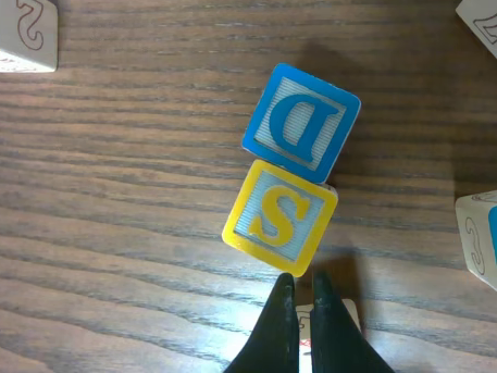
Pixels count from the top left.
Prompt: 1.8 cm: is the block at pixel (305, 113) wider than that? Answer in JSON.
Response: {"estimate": true}

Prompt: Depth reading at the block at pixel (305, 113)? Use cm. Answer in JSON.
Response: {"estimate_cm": 11.1}

